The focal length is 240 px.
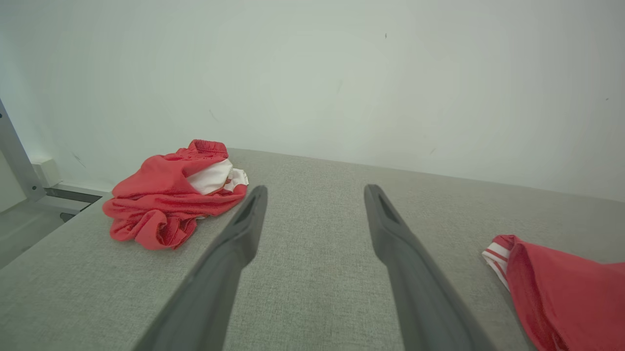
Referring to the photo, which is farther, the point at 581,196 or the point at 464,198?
the point at 581,196

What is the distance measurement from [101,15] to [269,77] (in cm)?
42.1

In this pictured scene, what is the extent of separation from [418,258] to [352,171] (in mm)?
363

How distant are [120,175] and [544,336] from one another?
0.966 meters

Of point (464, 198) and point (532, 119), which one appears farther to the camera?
point (532, 119)

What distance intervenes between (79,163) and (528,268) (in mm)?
1068

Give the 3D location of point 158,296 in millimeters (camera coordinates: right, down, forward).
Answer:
(-134, 96, 203)

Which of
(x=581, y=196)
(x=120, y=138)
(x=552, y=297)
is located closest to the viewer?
(x=552, y=297)

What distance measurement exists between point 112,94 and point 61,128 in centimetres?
23.1

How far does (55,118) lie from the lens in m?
0.654

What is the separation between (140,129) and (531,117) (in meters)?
1.008

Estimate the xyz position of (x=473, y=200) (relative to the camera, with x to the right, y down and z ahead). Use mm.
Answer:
(257, 23, 377)

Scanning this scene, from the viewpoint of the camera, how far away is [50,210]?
677 millimetres

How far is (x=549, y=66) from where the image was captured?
1.659ft

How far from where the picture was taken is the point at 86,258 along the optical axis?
233 millimetres

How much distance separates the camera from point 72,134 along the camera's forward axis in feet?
2.211

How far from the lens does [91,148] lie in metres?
0.690

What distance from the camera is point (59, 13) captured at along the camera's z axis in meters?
0.527

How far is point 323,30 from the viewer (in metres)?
0.512

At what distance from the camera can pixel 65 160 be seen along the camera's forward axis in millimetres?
717

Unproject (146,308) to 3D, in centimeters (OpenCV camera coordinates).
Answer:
(-13.9, 10.2, 19.4)

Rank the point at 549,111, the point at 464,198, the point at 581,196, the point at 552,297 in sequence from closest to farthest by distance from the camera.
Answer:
the point at 552,297 → the point at 464,198 → the point at 581,196 → the point at 549,111

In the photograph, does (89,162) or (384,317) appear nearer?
(384,317)
